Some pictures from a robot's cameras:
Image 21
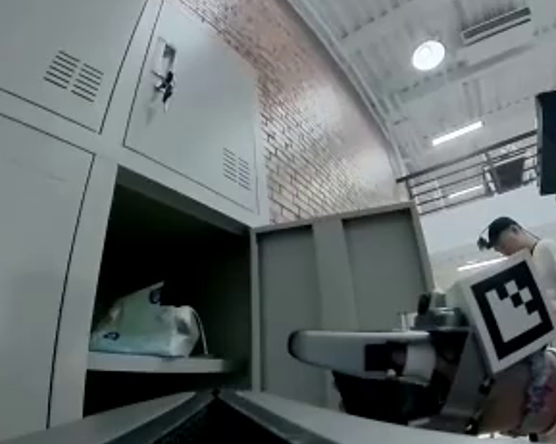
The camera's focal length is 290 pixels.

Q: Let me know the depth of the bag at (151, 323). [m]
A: About 0.34 meters.
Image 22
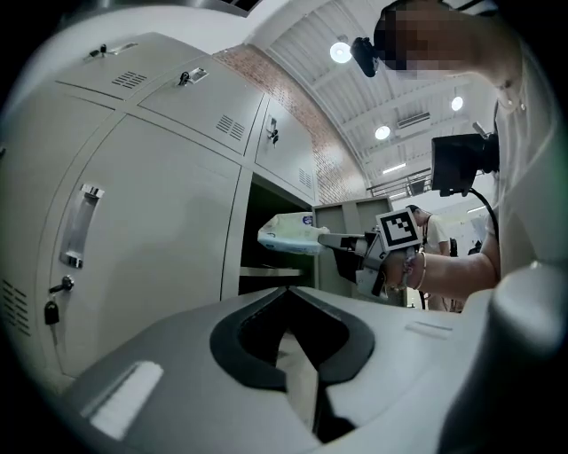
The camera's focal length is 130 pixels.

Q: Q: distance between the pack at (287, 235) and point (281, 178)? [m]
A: About 0.17 meters.
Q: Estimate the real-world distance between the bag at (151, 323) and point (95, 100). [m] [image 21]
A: About 0.30 meters.
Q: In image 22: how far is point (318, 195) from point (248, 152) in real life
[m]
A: About 0.31 meters.
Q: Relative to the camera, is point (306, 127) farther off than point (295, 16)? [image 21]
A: No.
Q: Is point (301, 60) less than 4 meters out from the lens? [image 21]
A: Yes.
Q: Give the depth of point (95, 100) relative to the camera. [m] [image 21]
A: About 0.30 meters.
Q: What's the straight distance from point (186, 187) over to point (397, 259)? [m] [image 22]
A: About 0.35 meters.
